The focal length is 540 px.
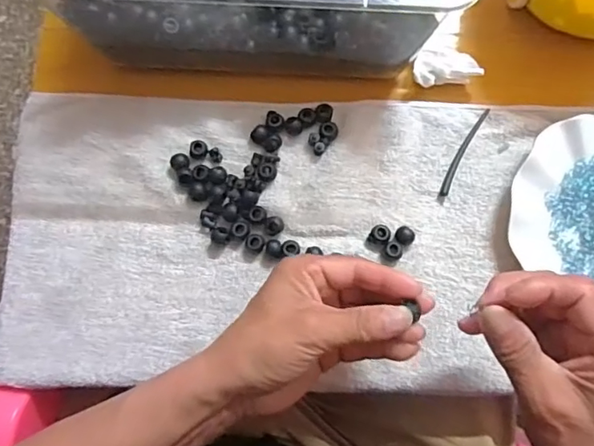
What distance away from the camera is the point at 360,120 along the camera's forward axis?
45.1cm

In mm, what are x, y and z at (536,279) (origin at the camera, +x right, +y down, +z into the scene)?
(134, 32, 301)

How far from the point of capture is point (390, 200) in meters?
0.44

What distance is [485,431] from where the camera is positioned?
46.3 centimetres

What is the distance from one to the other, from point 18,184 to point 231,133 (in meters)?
0.18

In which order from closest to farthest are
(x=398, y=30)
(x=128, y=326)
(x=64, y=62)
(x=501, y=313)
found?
1. (x=501, y=313)
2. (x=398, y=30)
3. (x=128, y=326)
4. (x=64, y=62)

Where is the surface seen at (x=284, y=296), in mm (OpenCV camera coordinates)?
(-7, 46, 336)

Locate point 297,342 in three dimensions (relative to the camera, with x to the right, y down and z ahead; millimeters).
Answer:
(0, 69, 310)

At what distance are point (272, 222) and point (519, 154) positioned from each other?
21.3 cm

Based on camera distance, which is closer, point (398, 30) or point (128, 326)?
point (398, 30)

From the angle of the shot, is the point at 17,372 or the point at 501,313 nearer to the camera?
the point at 501,313

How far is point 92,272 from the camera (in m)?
0.43

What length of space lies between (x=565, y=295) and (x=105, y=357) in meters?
0.32

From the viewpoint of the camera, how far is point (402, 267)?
1.397ft

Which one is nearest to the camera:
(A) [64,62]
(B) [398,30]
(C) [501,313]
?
(C) [501,313]

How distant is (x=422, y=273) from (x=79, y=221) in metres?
0.28

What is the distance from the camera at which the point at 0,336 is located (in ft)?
1.38

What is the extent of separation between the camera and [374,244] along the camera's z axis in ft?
1.41

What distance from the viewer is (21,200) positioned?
0.44 metres

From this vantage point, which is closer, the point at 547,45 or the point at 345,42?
the point at 345,42

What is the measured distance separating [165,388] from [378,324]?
13.5 centimetres

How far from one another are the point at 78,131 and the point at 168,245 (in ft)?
0.40

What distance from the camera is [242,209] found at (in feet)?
1.41
